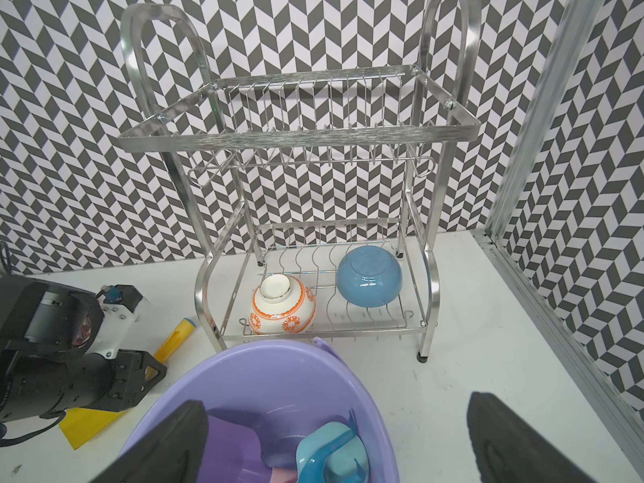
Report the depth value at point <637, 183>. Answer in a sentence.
The estimated depth of point <637, 183> from the camera is 37.6 cm.
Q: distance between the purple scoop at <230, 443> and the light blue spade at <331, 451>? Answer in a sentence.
Measured in 3D, the distance from the purple scoop at <230, 443> to the light blue spade at <331, 451> is 10.1 cm.
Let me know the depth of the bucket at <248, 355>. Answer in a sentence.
The camera is separated from the bucket at <248, 355> by 26.1 cm.
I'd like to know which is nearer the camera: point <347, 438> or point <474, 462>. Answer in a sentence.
In this photo, of point <347, 438> and point <474, 462>, the one closer to the camera is point <347, 438>.
